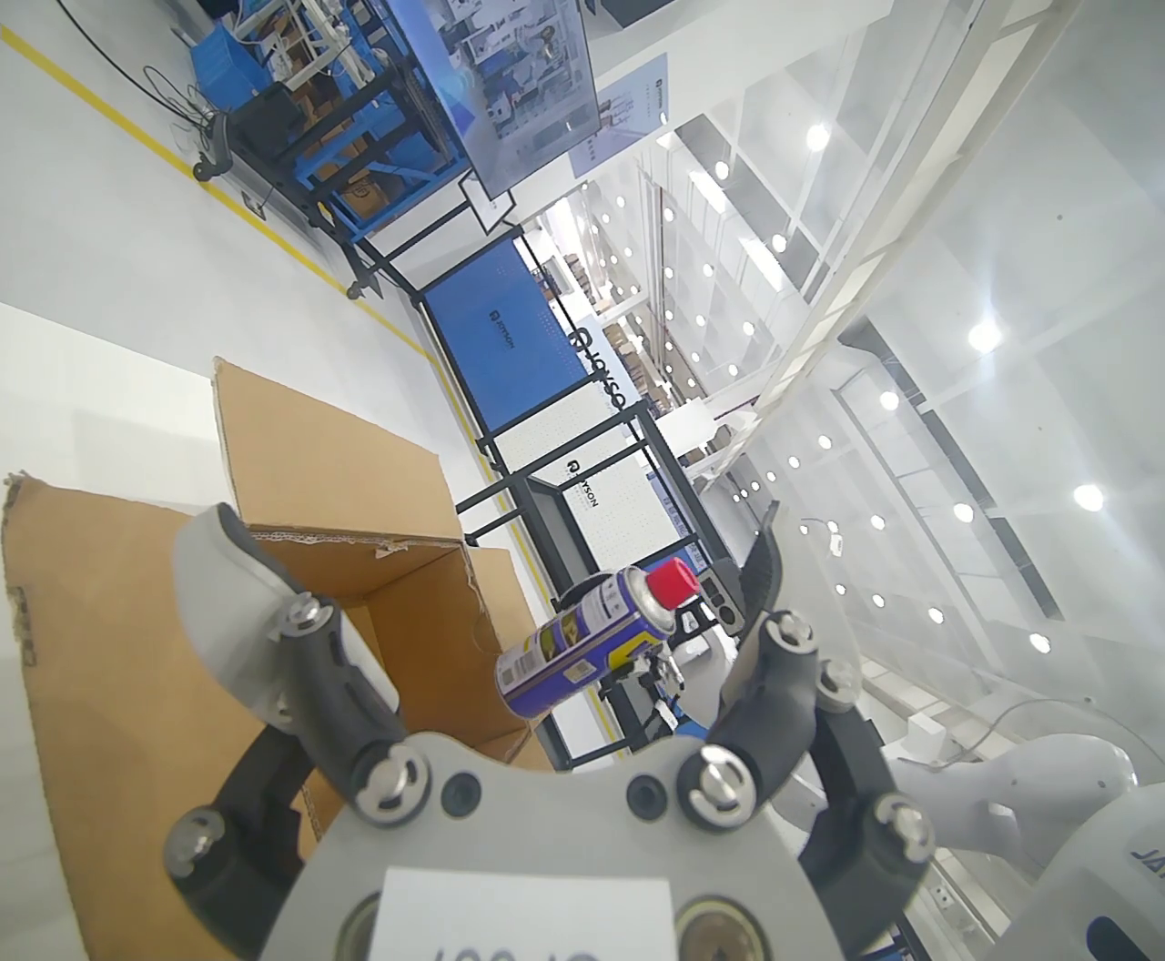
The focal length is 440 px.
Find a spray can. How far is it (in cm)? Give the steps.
Pixel: (595, 642)
Endpoints: (498, 691), (693, 574)
Span in pixels = sqrt((693 - 498)^2 + (691 - 574)^2) = 227 px
Physical span: about 19.3 cm
Distance from the camera = focal length * physical span / span in pixels = 440 * 19.3 / 227 = 37.4 cm
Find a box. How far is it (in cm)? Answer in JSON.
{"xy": [126, 653], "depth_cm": 15.6}
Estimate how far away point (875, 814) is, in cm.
6.1
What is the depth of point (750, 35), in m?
2.888
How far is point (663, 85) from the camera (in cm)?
301.5
